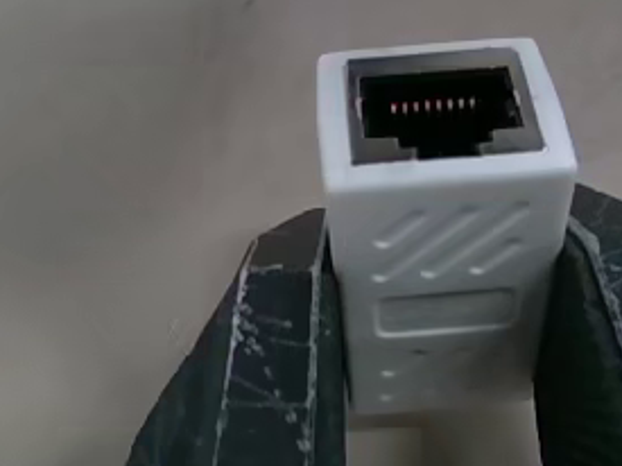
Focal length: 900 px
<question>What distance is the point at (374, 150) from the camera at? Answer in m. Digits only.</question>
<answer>0.080</answer>
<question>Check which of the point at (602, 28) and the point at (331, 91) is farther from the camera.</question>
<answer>point at (602, 28)</answer>
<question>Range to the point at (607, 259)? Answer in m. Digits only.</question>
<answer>0.076</answer>
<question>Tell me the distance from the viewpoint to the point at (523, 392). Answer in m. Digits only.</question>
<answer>0.090</answer>
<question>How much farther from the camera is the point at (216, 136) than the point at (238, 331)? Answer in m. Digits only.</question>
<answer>0.046</answer>
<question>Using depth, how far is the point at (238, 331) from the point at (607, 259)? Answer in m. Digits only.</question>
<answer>0.032</answer>
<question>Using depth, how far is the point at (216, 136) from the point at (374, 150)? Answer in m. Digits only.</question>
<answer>0.042</answer>
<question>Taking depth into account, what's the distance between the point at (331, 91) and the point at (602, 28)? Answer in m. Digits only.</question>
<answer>0.061</answer>
